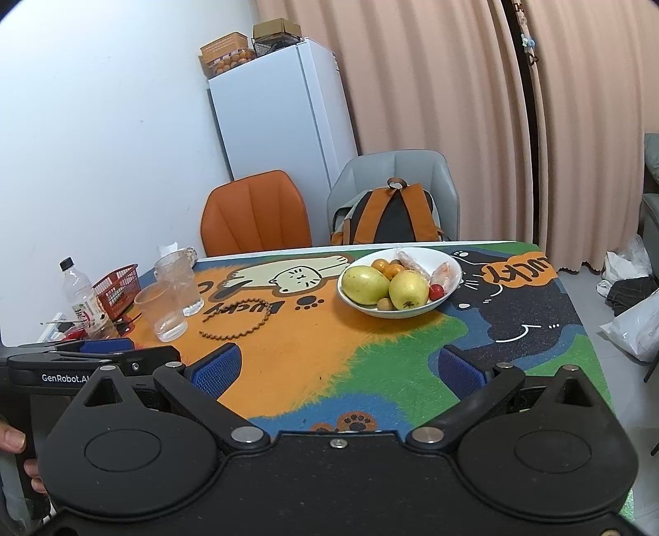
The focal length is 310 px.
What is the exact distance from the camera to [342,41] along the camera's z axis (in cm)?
133.7

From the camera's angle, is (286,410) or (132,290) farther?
(132,290)

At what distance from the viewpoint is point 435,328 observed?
0.425 metres

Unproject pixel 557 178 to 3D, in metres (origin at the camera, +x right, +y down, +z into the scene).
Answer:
(1.209, -0.513, 1.326)

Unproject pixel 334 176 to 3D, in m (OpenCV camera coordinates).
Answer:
(-0.018, -0.415, 1.304)

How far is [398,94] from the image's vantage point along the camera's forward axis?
143.9 cm

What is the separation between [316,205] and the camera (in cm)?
137.5

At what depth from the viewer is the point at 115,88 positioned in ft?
2.471

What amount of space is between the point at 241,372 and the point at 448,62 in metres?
1.658

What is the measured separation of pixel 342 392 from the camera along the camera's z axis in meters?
0.358

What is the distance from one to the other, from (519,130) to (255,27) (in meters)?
1.420

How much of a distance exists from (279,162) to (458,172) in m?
0.957

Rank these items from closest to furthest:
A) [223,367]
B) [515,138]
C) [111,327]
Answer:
1. [223,367]
2. [111,327]
3. [515,138]

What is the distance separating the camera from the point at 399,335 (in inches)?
17.02

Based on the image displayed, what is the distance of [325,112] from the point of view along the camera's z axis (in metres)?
1.170

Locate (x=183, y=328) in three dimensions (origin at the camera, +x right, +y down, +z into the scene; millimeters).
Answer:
(-308, 113, 550)

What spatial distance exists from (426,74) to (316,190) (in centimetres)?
87.9

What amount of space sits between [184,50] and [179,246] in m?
0.950

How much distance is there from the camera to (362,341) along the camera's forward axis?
436 millimetres

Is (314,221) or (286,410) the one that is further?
(314,221)

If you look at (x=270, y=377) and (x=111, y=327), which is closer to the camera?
(x=270, y=377)

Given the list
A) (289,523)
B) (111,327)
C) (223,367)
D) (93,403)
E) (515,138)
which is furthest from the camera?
(515,138)

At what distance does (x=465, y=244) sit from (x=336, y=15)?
1.524 metres
